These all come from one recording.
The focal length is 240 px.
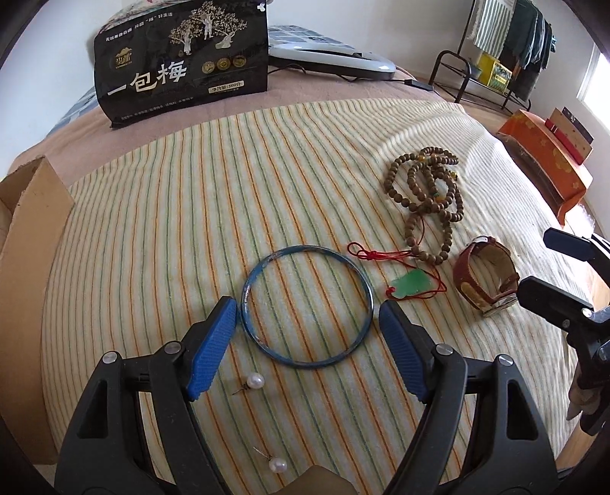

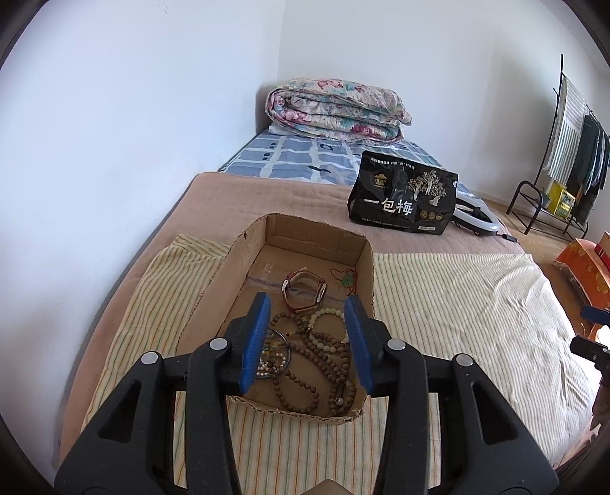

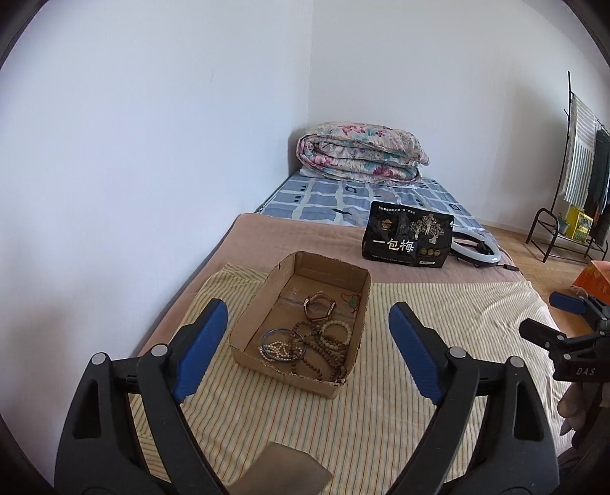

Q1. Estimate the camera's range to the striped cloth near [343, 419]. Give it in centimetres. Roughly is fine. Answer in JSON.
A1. {"value_cm": 25}

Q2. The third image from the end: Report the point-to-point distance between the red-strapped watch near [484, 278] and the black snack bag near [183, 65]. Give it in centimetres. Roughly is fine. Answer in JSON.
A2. {"value_cm": 38}

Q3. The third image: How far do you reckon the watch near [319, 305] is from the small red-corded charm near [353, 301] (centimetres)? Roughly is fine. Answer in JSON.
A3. {"value_cm": 7}

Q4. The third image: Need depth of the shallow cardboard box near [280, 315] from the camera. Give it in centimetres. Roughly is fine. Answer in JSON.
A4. {"value_cm": 41}

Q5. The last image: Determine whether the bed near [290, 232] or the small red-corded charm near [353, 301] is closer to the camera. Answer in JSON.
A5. {"value": "small red-corded charm"}

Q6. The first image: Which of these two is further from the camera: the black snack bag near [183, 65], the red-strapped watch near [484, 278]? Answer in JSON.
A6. {"value": "black snack bag"}

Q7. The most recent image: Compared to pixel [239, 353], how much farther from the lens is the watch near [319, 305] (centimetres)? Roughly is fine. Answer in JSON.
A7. {"value_cm": 16}

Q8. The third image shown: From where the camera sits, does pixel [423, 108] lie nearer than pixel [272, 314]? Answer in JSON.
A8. {"value": false}

